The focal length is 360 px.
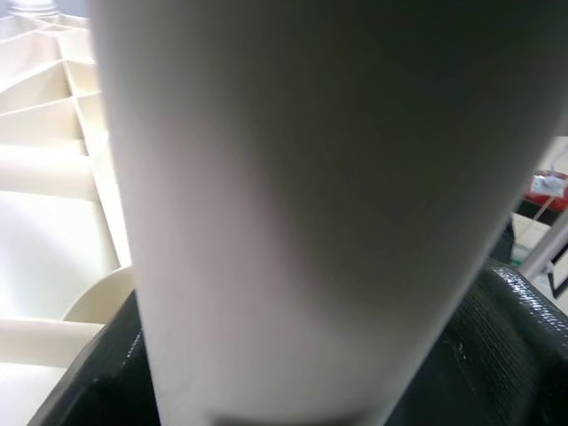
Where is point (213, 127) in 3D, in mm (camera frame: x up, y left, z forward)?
(11, 10, 46)

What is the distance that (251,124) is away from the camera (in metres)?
0.045

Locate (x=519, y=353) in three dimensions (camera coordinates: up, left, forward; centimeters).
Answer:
(-2.4, -3.9, 6.1)

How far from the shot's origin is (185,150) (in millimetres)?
48

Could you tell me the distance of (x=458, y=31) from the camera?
39 mm

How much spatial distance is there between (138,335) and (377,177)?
4.9 centimetres

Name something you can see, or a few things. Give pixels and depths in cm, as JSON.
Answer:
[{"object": "leg", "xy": [302, 203], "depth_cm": 4.7}]

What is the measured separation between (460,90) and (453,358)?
58mm

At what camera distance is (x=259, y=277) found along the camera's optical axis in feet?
0.175

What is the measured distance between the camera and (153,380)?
0.064 meters

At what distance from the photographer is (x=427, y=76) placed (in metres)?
0.041

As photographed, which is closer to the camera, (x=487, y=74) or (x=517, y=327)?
(x=487, y=74)

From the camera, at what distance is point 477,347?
68mm

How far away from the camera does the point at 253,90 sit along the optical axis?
0.043 m

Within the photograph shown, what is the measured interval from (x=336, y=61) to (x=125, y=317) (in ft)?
0.185

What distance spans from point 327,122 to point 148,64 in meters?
0.024

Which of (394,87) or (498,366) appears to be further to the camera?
(498,366)
